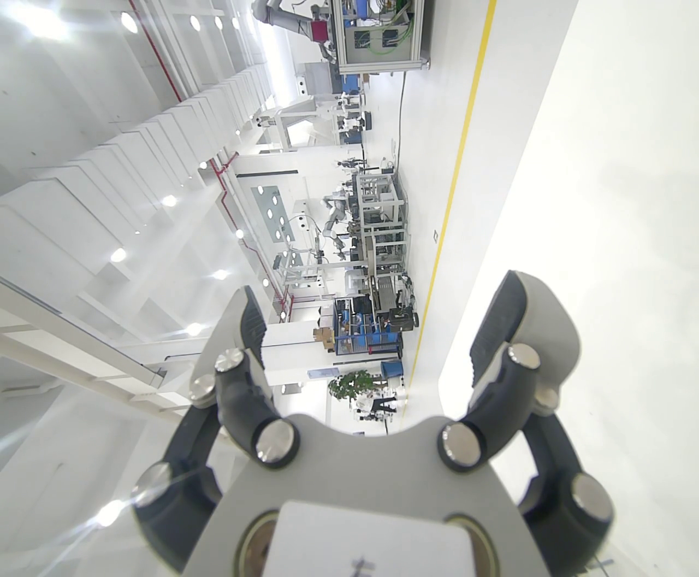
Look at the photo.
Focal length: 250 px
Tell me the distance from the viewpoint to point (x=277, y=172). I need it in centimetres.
approx. 623.4cm
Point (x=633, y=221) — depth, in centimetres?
approx. 19.6cm
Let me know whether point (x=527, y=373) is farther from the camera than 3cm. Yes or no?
yes
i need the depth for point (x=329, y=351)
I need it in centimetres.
approx. 566.1cm
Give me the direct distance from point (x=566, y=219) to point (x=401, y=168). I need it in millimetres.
approx. 4312mm
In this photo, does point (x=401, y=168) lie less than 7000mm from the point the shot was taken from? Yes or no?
yes
